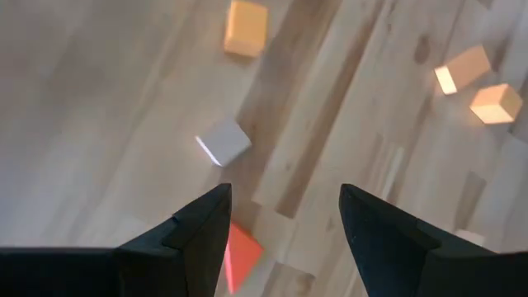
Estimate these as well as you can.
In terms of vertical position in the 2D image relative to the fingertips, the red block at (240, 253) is further down.
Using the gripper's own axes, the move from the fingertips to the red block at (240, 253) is 3.0 centimeters left, 8.6 centimeters down and 6.6 centimeters forward.
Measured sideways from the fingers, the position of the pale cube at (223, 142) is 4.2 centimeters left.
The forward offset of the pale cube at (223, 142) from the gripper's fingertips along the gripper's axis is 8.8 centimeters.
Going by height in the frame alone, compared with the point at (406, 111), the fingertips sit lower.
